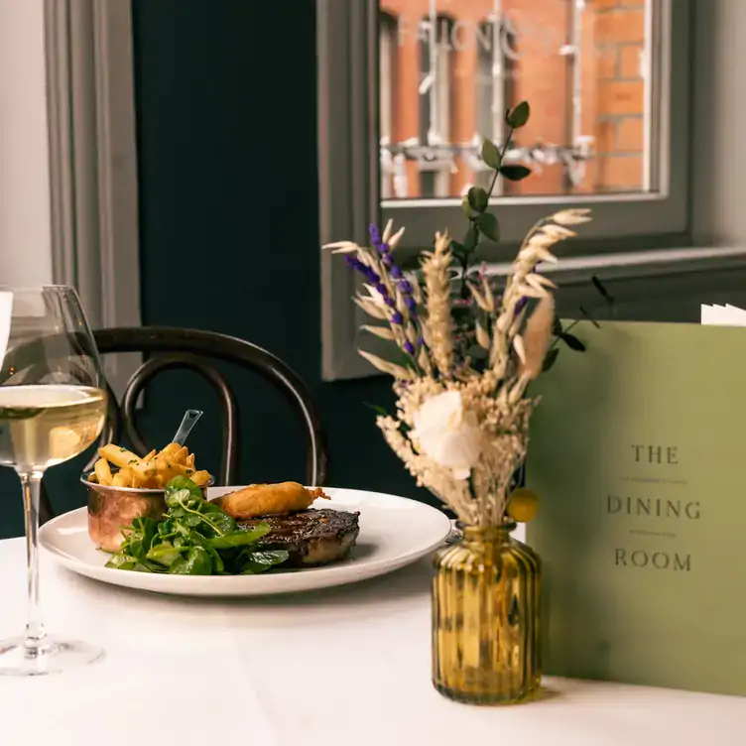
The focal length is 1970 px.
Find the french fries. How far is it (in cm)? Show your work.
Pixel: (146, 467)
Opposite edges: (94, 467), (208, 472)
Span in pixels = √((208 − 94)² + (472 − 467)²) = 114 px
Actual span ≈ 8.4 cm
Depth = focal length × actual span / span in pixels = 1970 × 8.4 / 114 = 145.2 cm
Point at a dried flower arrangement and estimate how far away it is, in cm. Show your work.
Pixel: (464, 346)
Opposite edges: (455, 513), (509, 111)
Span in pixels = √((509 − 455)² + (513 − 111)²) = 406 px
Actual span ≈ 24.0 cm
Depth = focal length × actual span / span in pixels = 1970 × 24.0 / 406 = 116.5 cm
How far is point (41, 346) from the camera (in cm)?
130.8
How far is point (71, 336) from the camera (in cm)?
132.2
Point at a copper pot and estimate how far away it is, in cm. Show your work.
Pixel: (120, 510)
Opposite edges: (88, 522), (211, 479)
Span in pixels = √((211 − 88)² + (522 − 479)²) = 130 px
Actual span ≈ 9.5 cm
Depth = focal length × actual span / span in pixels = 1970 × 9.5 / 130 = 144.0 cm
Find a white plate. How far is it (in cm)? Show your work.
Pixel: (366, 559)
Opposite edges: (57, 561), (446, 535)
Span in pixels = √((446 − 57)² + (561 − 535)²) = 390 px
Actual span ≈ 29.3 cm
Depth = focal length × actual span / span in pixels = 1970 × 29.3 / 390 = 148.0 cm
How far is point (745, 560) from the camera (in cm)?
119.9
